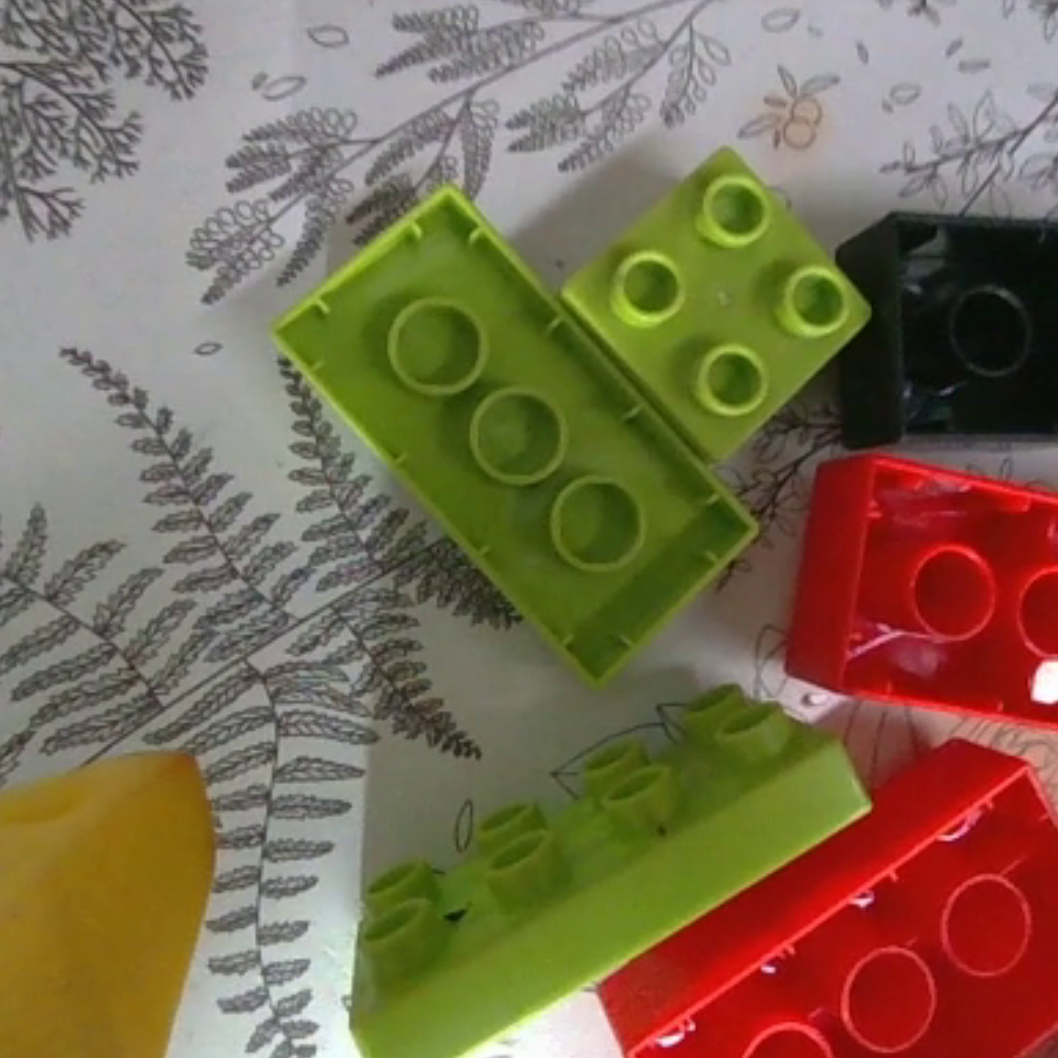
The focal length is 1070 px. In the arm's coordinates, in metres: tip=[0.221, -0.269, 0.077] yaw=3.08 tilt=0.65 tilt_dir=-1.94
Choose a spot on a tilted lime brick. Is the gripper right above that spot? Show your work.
Tilted lime brick: pixel (608, 886)
Going straight down, the gripper lands at: (538, 718)
Error right in the image ≈ 0.004 m
Error up in the image ≈ -0.015 m
Image right, in the arm's axes = (cos(yaw), sin(yaw)) = (cos(3.08), sin(3.08)) = (-0.998, 0.062)
Image up, in the arm's axes = (-sin(yaw), cos(yaw)) = (-0.062, -0.998)
Move = error right × image right + error up × image up = 0.004 × (-0.998, 0.062) + (-0.015) × (-0.062, -0.998) = (-0.003, 0.015) m
Target = tip + move = (0.221, -0.269) + (-0.003, 0.015) = (0.218, -0.254) m
Distance to move = √((-0.003)² + 0.015²) = 0.015 m
Lined up (within 0.02 m)? 0.015 < 0.02, so yes
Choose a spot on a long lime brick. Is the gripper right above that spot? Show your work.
Long lime brick: pixel (512, 432)
Going straight down, the gripper lands at: (538, 718)
Error right in the image ≈ -0.004 m
Error up in the image ≈ 0.039 m
Image right, in the arm's axes = (cos(yaw), sin(yaw)) = (cos(3.08), sin(3.08)) = (-0.998, 0.062)
Image up, in the arm's axes = (-sin(yaw), cos(yaw)) = (-0.062, -0.998)
Move = error right × image right + error up × image up = -0.004 × (-0.998, 0.062) + 0.039 × (-0.062, -0.998) = (0.002, -0.039) m
Target = tip + move = (0.221, -0.269) + (0.002, -0.039) = (0.223, -0.308) m
Distance to move = √(0.002² + (-0.039)²) = 0.039 m
Lined up (within 0.02 m)? 0.039 ≥ 0.02, so no
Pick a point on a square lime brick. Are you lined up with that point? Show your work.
Square lime brick: pixel (718, 295)
Going straight down, the gripper lands at: (538, 718)
Error right in the image ≈ 0.022 m
Error up in the image ≈ 0.056 m
Image right, in the arm's axes = (cos(yaw), sin(yaw)) = (cos(3.08), sin(3.08)) = (-0.998, 0.062)
Image up, in the arm's axes = (-sin(yaw), cos(yaw)) = (-0.062, -0.998)
Move = error right × image right + error up × image up = 0.022 × (-0.998, 0.062) + 0.056 × (-0.062, -0.998) = (-0.025, -0.055) m
Target = tip + move = (0.221, -0.269) + (-0.025, -0.055) = (0.196, -0.324) m
Distance to move = √((-0.025)² + (-0.055)²) = 0.060 m
Lined up (within 0.02 m)? 0.060 ≥ 0.02, so no
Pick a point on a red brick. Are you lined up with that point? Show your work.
Red brick: pixel (883, 954)
Going straight down, the gripper lands at: (538, 718)
Error right in the image ≈ 0.042 m
Error up in the image ≈ -0.029 m
Image right, in the arm's axes = (cos(yaw), sin(yaw)) = (cos(3.08), sin(3.08)) = (-0.998, 0.062)
Image up, in the arm's axes = (-sin(yaw), cos(yaw)) = (-0.062, -0.998)
Move = error right × image right + error up × image up = 0.042 × (-0.998, 0.062) + (-0.029) × (-0.062, -0.998) = (-0.040, 0.032) m
Target = tip + move = (0.221, -0.269) + (-0.040, 0.032) = (0.181, -0.237) m
Distance to move = √((-0.040)² + 0.032²) = 0.051 m
Lined up (within 0.02 m)? 0.051 ≥ 0.02, so no
